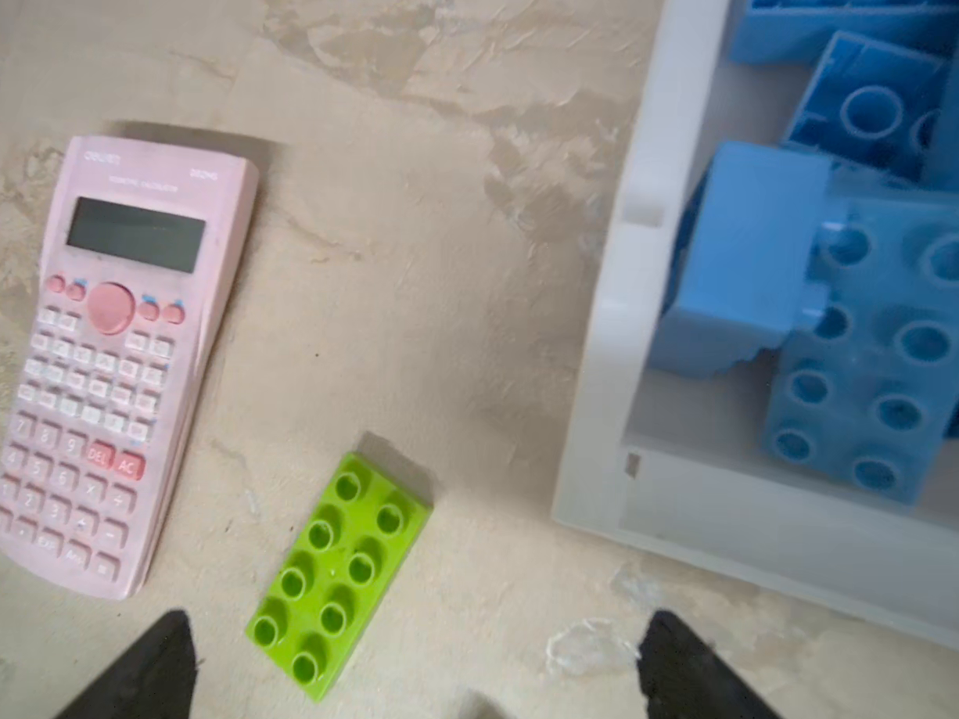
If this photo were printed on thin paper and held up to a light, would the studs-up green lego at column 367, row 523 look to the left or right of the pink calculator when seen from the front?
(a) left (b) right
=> (b)
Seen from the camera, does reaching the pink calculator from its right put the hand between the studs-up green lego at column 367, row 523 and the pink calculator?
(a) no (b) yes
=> (b)
